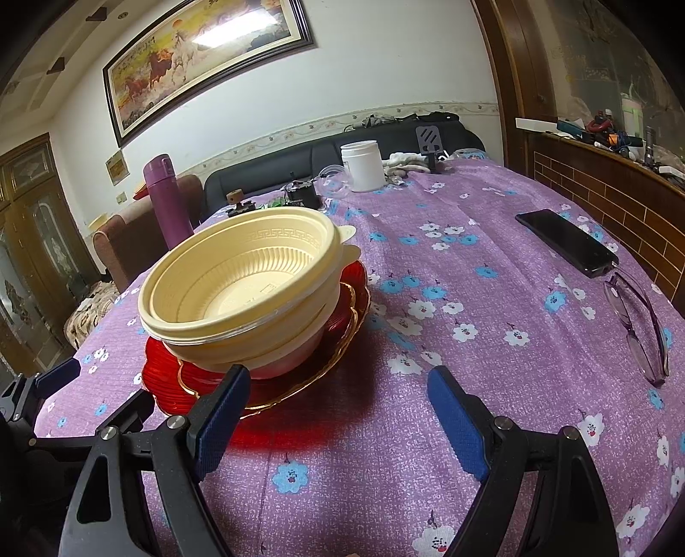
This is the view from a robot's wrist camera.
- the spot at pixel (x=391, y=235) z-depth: 337 millimetres
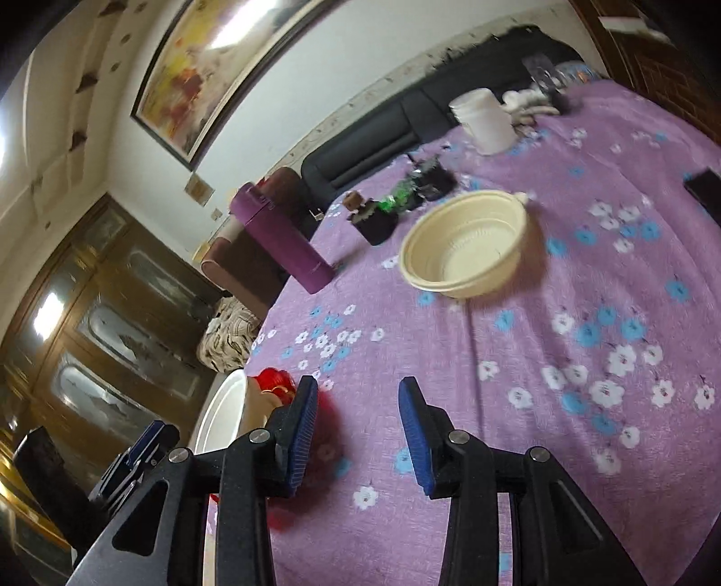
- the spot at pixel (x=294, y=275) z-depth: 489 millimetres
